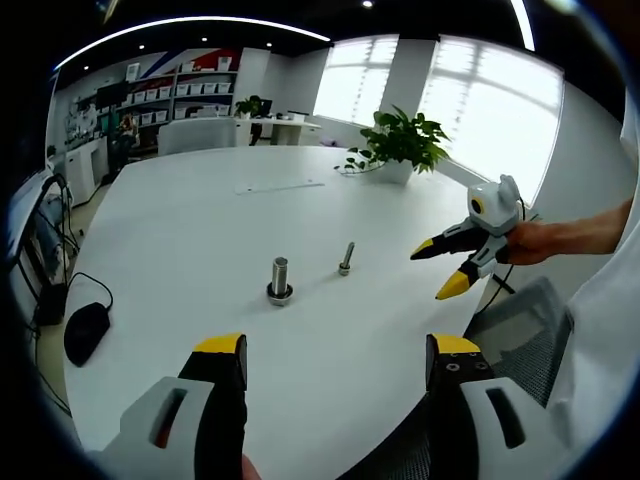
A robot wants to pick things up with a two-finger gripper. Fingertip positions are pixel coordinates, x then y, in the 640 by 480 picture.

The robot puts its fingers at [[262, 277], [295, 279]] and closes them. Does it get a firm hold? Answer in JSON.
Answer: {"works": true}

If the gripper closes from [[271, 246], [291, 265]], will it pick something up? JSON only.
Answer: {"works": false, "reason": "misses"}

